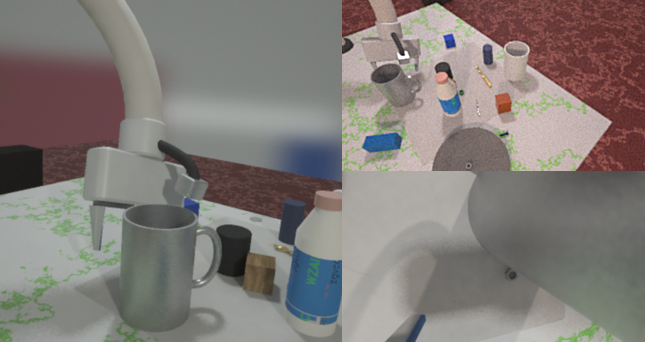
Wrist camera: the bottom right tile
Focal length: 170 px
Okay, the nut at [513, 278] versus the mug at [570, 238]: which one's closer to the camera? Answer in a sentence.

Between the nut at [513, 278] and the mug at [570, 238], the one closer to the camera is the mug.

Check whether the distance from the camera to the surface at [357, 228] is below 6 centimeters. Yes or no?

no

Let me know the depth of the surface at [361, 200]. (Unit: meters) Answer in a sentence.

The estimated depth of the surface at [361, 200] from the camera is 0.100 meters.

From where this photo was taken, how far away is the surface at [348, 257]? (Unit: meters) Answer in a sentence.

Looking through the camera, the surface at [348, 257] is about 0.103 meters away.

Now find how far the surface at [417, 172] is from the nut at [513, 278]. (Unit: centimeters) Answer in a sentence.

The direct distance between the nut at [513, 278] and the surface at [417, 172] works out to 9.8 centimeters.

